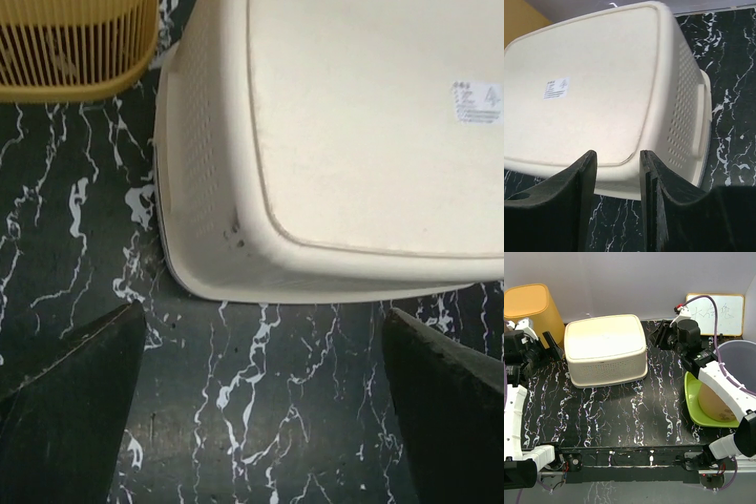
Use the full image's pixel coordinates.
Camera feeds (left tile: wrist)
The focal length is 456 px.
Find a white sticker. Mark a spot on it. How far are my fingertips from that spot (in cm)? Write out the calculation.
Where the fingertips would meet: at (261, 313), depth ≈ 14.9 cm
White sticker: at (475, 102), depth ≈ 30.8 cm
Forward = object depth - fingertip depth = 30.8 - 14.9 = 15.9 cm
Right of the fingertips ≈ 14.4 cm
Down from the fingertips ≈ -12.4 cm
Total distance = √(forward² + right² + down²) = √(15.9² + 14.4² + (-12.4)²) = 24.8 cm
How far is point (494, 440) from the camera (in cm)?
7.4
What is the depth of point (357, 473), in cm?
46.3
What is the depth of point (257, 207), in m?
0.245
